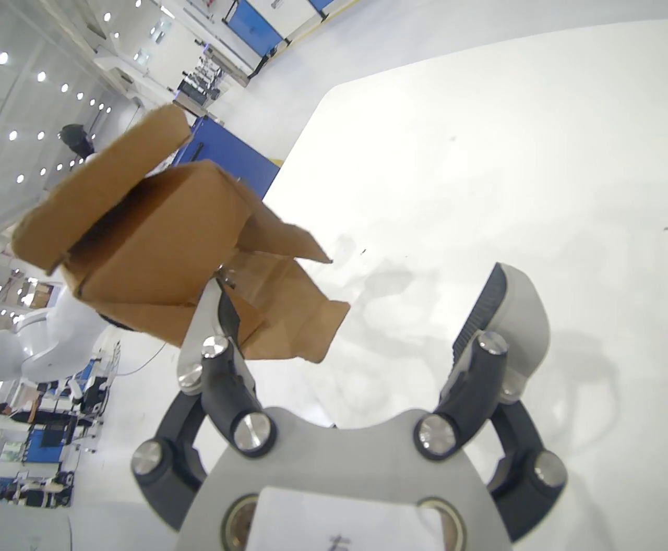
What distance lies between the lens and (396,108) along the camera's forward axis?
47.2 cm

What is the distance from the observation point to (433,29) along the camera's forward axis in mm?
1693

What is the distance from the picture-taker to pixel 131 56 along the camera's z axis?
424.8 centimetres

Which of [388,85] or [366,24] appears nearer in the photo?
[388,85]

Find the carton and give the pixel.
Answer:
[156, 234]

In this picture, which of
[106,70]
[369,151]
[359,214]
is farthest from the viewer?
[106,70]

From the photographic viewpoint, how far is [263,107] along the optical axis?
3744mm

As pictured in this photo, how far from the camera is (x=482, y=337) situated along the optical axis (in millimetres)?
74

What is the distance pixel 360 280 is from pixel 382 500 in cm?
32.4

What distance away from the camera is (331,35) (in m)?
3.078

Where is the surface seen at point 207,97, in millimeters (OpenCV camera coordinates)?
(-2776, -3450, 4930)

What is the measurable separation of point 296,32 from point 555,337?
18.623 ft

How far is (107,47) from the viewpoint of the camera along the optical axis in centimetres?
412.3

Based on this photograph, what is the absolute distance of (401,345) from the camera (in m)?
0.292

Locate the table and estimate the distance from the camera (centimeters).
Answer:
[470,131], 34.2 centimeters

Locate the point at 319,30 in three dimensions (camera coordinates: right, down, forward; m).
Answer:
(-0.338, -3.469, 3.527)

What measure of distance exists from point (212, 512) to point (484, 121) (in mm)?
436

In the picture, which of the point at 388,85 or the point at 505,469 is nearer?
the point at 505,469

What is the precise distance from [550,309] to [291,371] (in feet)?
1.118
